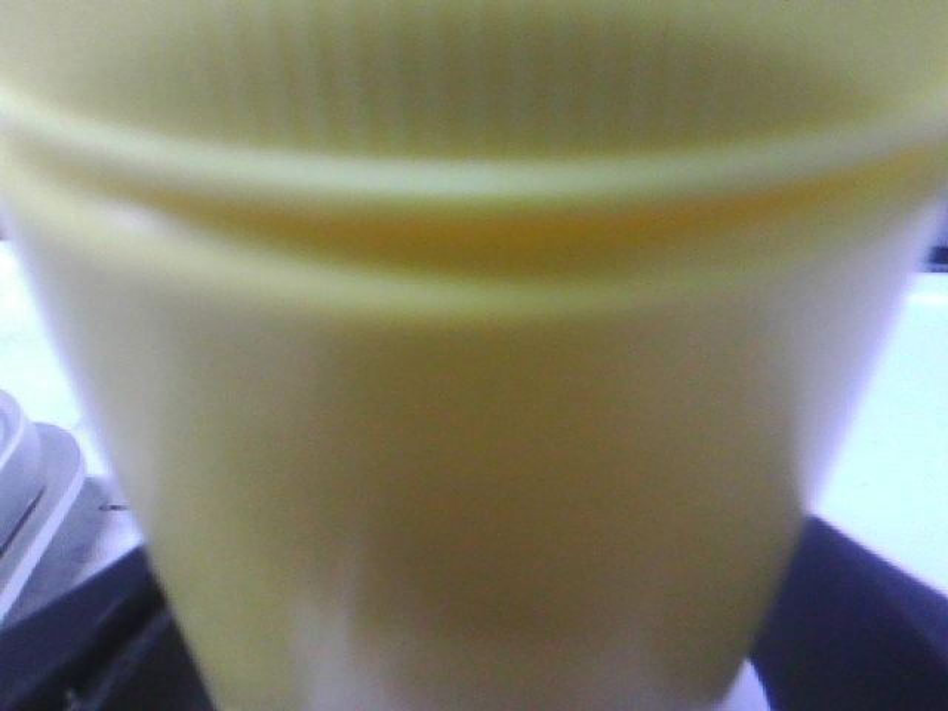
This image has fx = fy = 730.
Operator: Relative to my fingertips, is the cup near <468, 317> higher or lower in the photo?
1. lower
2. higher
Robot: 2
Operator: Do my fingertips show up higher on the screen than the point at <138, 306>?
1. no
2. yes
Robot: 1
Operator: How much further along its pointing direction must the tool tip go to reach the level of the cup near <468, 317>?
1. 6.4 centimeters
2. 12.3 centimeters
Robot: 2
